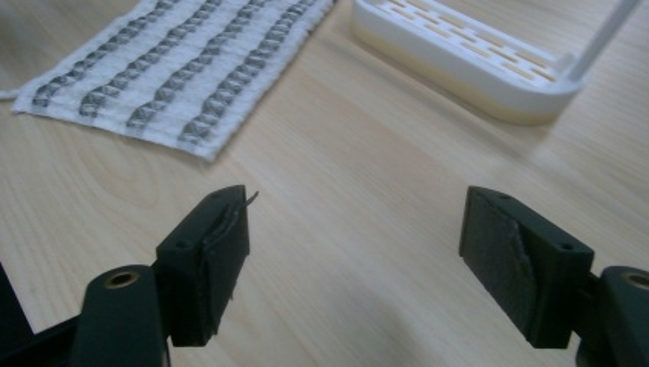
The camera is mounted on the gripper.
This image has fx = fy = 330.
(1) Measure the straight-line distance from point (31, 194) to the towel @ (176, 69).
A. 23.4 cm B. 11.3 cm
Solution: B
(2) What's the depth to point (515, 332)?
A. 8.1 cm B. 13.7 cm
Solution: B
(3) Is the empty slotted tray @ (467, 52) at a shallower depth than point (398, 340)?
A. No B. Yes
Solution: A
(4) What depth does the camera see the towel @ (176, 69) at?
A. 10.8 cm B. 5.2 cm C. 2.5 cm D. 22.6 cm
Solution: D
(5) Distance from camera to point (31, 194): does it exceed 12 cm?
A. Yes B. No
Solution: A
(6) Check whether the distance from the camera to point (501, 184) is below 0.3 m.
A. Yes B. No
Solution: A
